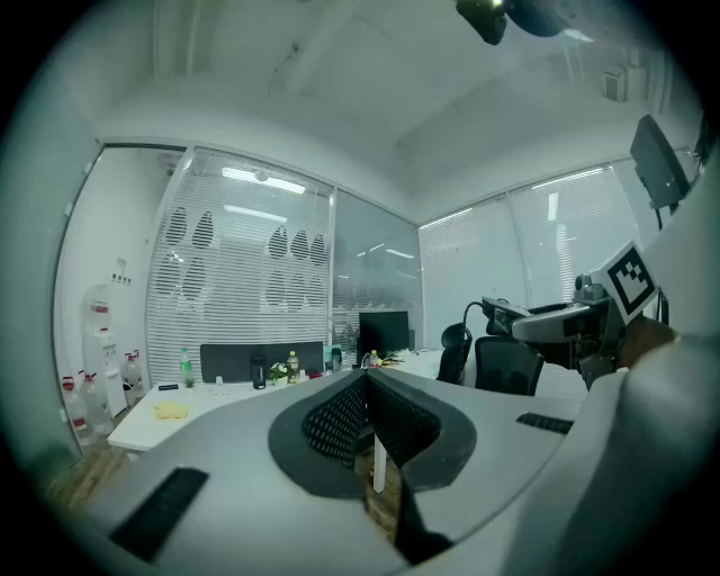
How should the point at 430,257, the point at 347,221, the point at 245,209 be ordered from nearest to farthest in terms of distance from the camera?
the point at 245,209 → the point at 347,221 → the point at 430,257

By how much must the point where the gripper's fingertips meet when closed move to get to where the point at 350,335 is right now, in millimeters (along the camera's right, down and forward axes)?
(-93, 356, 1283)

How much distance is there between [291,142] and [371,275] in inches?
56.67

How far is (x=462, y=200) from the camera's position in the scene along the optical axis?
1642 mm

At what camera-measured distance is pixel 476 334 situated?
1448 millimetres

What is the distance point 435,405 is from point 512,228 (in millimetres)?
1946

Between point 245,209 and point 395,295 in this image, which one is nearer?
point 245,209

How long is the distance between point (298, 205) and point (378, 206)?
86.8 centimetres

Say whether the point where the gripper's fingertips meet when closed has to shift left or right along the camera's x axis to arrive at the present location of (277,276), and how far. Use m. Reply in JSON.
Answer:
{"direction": "left", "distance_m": 0.595}

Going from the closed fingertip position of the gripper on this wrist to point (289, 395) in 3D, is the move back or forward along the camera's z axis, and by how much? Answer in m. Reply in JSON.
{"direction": "back", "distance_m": 0.036}

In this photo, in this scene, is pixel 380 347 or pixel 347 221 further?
pixel 347 221

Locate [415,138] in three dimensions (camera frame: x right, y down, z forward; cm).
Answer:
(88.0, -237.8, 213.3)

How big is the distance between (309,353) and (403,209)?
191.3 centimetres

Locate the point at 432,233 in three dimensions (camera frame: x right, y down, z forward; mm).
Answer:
(891, -669, 1960)

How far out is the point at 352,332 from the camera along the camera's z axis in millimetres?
1408

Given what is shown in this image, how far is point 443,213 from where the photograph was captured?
1.805 metres

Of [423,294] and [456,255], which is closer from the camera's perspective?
[456,255]

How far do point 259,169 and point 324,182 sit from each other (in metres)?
0.562

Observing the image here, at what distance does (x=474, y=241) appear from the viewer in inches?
61.24

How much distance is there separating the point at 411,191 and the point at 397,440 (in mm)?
2641

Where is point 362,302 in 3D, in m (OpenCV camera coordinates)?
(0.020, 0.132, 1.505)

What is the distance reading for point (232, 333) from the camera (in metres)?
0.902

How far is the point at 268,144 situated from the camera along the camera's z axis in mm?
1050

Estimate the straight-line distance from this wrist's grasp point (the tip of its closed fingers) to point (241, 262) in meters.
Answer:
1.205

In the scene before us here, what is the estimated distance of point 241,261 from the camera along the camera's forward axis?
0.987m

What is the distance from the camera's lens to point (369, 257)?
1598 millimetres

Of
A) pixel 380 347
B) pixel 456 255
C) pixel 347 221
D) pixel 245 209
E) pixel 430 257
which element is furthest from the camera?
pixel 430 257
